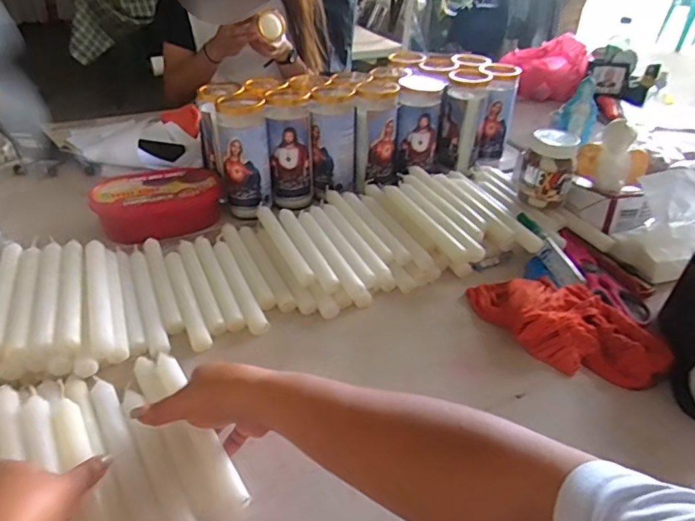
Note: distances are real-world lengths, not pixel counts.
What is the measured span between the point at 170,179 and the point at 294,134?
220 mm

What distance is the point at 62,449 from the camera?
17.16 inches

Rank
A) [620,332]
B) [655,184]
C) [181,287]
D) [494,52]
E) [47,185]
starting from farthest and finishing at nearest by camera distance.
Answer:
[494,52] > [47,185] > [655,184] > [181,287] > [620,332]

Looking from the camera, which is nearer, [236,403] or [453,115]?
[236,403]

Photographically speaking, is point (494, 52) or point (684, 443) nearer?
point (684, 443)

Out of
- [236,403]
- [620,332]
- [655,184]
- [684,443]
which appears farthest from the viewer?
[655,184]

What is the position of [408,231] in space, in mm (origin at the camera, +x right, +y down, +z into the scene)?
(87, -42, 732)

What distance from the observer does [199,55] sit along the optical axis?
139.0 cm

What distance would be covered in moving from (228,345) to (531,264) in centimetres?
44.0

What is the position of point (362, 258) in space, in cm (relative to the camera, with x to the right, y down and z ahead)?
(2.0, -0.3, 67.8)

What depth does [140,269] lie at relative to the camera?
0.68 m

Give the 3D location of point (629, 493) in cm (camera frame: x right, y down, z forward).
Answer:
(15.2, 12.6, 27.5)

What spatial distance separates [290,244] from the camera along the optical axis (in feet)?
2.32

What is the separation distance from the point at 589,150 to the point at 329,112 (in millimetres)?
417

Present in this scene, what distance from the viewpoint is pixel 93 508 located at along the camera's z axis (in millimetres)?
399

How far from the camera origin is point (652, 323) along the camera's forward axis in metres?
0.64

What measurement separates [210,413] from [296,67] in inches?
47.06

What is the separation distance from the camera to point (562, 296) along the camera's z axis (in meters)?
0.63

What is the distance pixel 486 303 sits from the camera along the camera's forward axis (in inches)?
25.46

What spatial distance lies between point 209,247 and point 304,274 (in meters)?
0.17

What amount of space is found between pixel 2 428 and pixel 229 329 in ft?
0.76

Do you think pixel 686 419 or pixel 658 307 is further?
pixel 658 307

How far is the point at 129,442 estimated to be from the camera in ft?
1.52
